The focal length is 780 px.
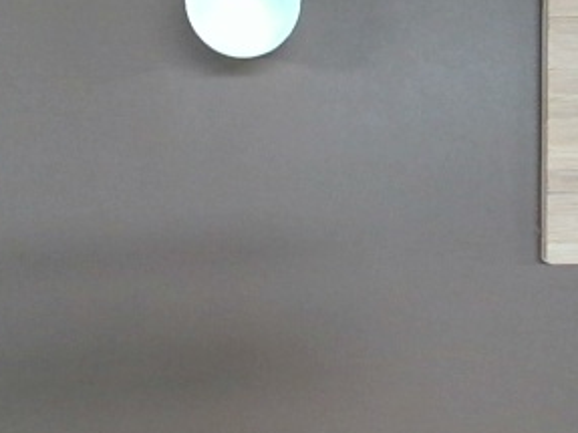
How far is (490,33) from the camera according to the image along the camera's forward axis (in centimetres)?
58.8

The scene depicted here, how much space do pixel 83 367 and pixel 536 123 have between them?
0.41 metres

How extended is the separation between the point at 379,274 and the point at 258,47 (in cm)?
19.8

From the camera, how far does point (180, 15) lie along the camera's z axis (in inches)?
23.66

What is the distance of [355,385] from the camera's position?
24.33 inches

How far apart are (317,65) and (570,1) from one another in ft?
0.64

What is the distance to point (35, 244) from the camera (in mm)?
622

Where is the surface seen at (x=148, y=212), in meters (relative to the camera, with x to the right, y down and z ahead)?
(-0.109, -0.003, 0.615)

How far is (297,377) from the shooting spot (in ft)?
2.04

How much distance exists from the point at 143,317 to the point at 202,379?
0.224 feet

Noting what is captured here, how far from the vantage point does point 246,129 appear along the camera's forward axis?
605mm

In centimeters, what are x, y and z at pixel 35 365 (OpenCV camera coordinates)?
(-20.3, 12.0, 63.1)

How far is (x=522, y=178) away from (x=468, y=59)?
100 millimetres

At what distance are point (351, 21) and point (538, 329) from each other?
0.28 metres

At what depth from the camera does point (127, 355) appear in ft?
2.05

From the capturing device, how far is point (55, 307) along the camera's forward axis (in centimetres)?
62.6

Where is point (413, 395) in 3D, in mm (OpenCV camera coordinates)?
(100, 144, 616)

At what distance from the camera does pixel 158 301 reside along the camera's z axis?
2.037ft
